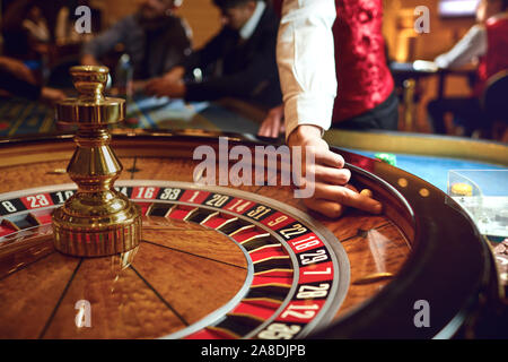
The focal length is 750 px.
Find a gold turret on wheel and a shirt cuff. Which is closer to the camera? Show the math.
Gold turret on wheel: at (95, 174), depth ≈ 103.5 cm
Shirt cuff: at (308, 112), depth ≈ 129.4 cm
Comparison: 103.5 < 129.4
Answer: gold turret on wheel
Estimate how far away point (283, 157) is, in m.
1.299
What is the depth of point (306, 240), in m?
1.092
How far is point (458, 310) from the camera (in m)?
0.791
